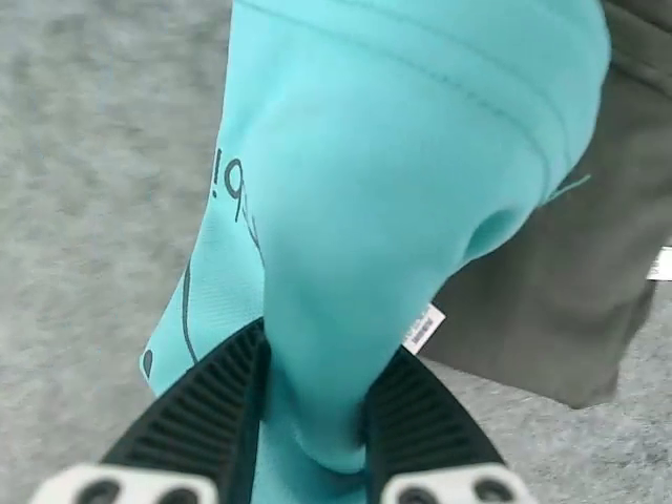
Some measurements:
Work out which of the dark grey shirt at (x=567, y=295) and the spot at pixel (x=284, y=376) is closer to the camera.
the spot at pixel (x=284, y=376)
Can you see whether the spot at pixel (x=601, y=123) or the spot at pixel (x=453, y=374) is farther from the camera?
the spot at pixel (x=453, y=374)
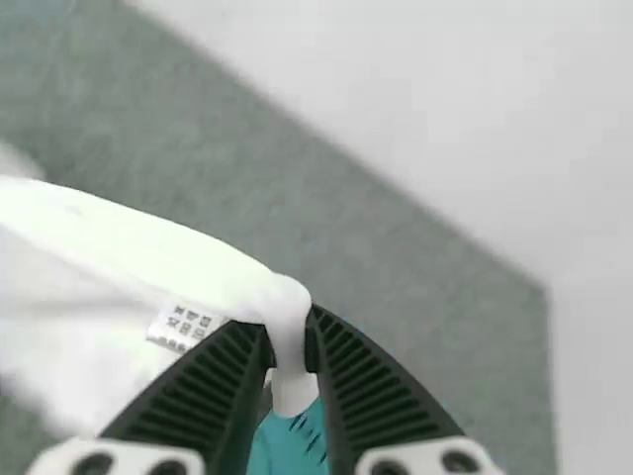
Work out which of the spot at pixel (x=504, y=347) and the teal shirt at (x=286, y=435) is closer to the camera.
the teal shirt at (x=286, y=435)
